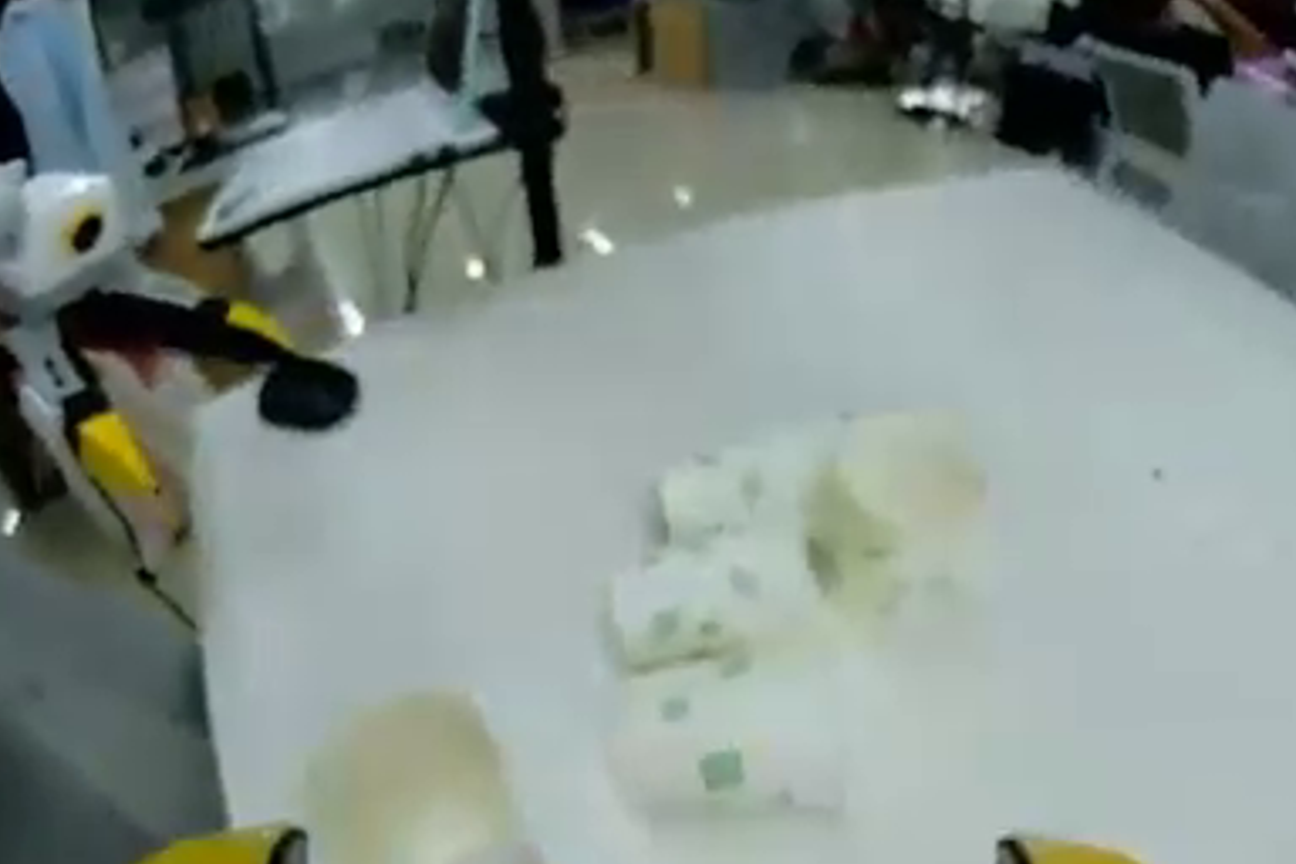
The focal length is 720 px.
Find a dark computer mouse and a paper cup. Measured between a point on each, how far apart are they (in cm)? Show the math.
Dark computer mouse: pixel (312, 396), depth ≈ 48.7 cm
Paper cup: pixel (737, 592), depth ≈ 29.0 cm
Offset in the image plane ≈ 31.1 cm
Depth offset = 48.7 − 29.0 = 19.7 cm
Distance = √(offset in the image plane² + depth offset²) = √(31.1² + 19.7²) = 36.8 cm
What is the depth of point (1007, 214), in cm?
74.5
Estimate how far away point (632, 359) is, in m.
0.523
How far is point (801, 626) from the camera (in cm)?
28.4
